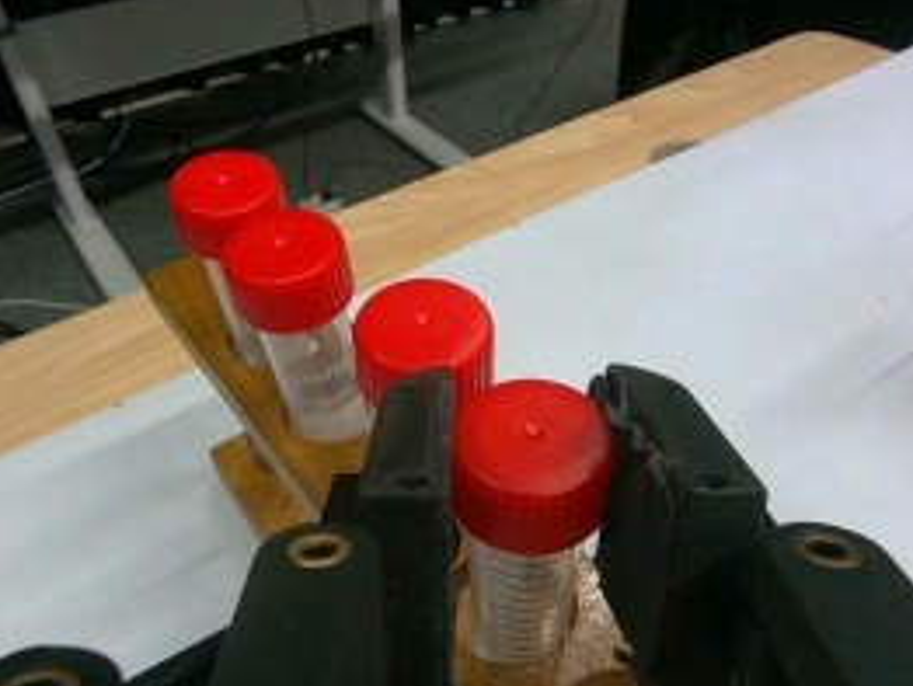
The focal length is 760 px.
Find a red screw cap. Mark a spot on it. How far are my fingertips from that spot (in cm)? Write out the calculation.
Where the fingertips would meet: at (526, 451), depth ≈ 11.2 cm
Red screw cap: at (423, 325), depth ≈ 9.5 cm
Ahead = object depth - fingertip depth = 9.5 - 11.2 = -1.7 cm
Right of the fingertips ≈ -1.4 cm
Down from the fingertips ≈ -1.7 cm
Total distance = sqrt(ahead^2 + right^2 + down^2) = sqrt((-1.7)^2 + (-1.4)^2 + (-1.7)^2) = 2.8 cm
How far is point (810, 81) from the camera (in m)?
0.525
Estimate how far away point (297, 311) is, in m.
0.123
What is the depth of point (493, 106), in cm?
187.1
